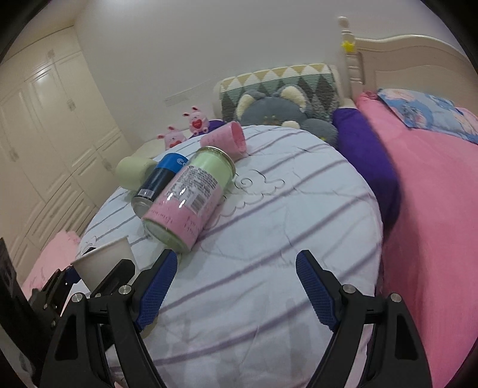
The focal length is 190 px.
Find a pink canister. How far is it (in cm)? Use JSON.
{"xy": [181, 210], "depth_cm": 18.1}
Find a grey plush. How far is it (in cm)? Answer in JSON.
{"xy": [274, 109], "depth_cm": 75.7}
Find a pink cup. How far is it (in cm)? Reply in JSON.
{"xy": [228, 138], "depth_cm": 29.2}
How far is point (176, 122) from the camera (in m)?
1.423
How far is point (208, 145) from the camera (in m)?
0.309
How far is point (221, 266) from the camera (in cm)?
17.7
